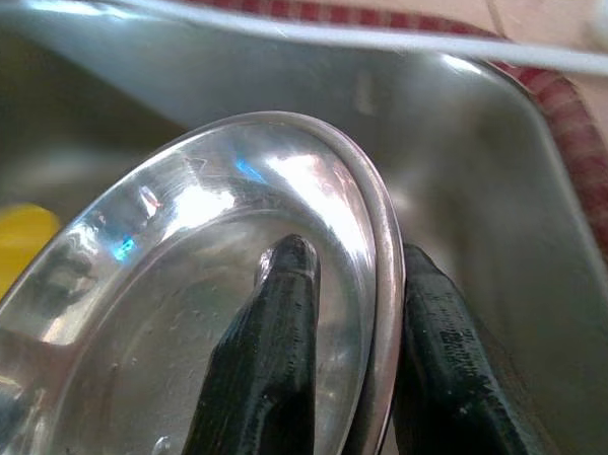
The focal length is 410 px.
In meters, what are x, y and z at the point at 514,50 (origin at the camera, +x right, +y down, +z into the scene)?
(0.122, -0.103, 0.233)

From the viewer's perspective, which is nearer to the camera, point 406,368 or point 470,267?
point 406,368

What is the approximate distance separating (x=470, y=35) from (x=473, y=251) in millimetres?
130

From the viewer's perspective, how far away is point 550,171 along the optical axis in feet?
0.606

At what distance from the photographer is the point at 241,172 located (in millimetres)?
159

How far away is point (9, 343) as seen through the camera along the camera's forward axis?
0.527 ft

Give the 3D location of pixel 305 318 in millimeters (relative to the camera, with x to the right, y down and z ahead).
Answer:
(0, 15, 68)

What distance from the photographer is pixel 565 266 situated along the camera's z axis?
162 mm

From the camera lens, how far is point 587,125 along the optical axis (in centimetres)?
20.4

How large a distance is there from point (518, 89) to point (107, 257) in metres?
0.229

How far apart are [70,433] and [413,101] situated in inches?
9.91

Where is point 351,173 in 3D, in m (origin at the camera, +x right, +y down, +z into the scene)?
(0.012, -0.014, 0.103)

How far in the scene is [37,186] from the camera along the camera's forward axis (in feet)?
1.093

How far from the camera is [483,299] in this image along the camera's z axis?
216 mm

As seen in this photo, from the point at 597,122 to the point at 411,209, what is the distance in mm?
126

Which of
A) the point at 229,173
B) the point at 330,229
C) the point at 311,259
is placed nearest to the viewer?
the point at 311,259

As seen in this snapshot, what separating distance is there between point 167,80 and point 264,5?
0.275ft

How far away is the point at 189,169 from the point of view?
172mm

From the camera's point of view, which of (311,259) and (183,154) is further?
(183,154)

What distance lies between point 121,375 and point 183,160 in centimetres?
8.8

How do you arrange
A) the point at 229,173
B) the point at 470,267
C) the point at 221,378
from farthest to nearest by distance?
the point at 470,267 > the point at 229,173 > the point at 221,378

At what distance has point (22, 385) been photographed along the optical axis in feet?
0.513
